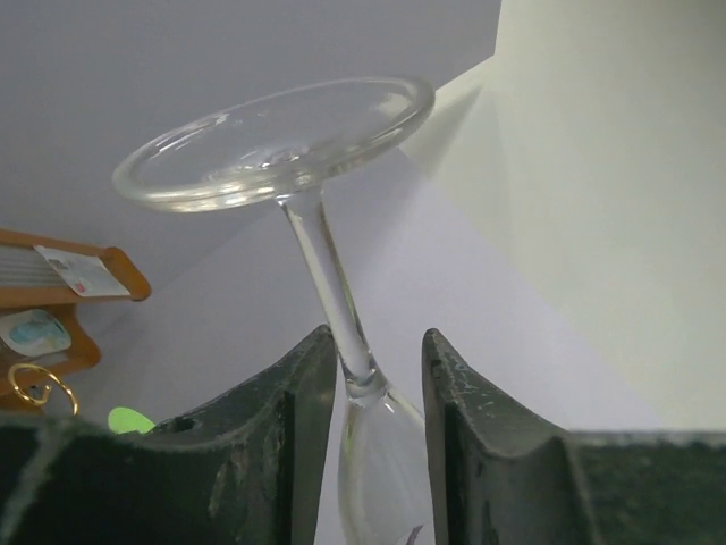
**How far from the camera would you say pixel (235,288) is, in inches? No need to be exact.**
40 in, roughly.

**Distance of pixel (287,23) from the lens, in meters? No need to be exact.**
0.75 m or so.

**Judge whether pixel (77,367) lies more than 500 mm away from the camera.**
Yes

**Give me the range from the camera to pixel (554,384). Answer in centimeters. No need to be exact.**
Pixel (554,384) sits about 87 cm away.

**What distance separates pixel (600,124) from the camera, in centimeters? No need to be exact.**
107 cm or so.

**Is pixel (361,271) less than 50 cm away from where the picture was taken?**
No

